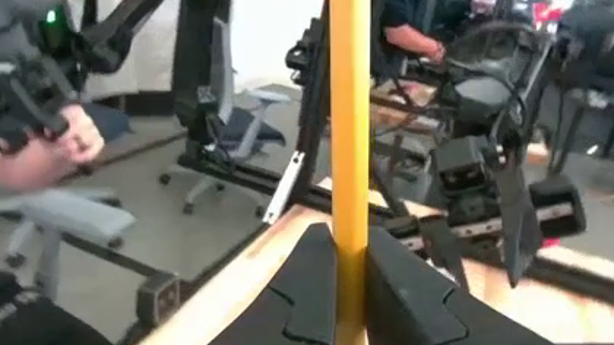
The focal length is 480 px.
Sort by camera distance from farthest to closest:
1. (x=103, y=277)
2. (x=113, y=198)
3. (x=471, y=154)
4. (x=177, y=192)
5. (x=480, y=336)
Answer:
1. (x=177, y=192)
2. (x=113, y=198)
3. (x=103, y=277)
4. (x=471, y=154)
5. (x=480, y=336)

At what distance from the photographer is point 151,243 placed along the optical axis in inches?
88.07

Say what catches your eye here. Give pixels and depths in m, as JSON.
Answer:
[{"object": "thin yellow pencil", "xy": [348, 94], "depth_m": 0.088}]

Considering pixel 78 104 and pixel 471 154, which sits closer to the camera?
pixel 471 154

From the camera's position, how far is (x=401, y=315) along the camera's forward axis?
0.234 feet

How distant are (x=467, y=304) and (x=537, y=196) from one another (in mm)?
413

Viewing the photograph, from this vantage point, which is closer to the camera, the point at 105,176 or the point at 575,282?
the point at 575,282

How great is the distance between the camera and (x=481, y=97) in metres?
0.494

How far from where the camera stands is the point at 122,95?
11.430ft

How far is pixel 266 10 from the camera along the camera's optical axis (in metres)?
3.947

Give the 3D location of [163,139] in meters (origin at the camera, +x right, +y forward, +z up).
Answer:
(-1.050, 3.479, 0.242)

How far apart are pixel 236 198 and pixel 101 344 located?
2.056 metres

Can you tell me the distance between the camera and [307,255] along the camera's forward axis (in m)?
0.089

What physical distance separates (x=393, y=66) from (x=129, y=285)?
1.542 m

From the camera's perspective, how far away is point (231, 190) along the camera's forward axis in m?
2.929

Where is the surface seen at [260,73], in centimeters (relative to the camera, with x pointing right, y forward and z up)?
(-38.7, 399.9, 83.1)

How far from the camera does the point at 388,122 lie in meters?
1.884

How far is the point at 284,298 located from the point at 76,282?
2.076 metres
